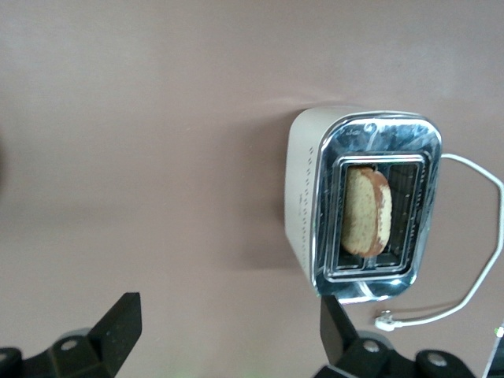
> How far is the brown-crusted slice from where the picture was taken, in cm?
35.3
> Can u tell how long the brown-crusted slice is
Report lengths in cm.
10.6
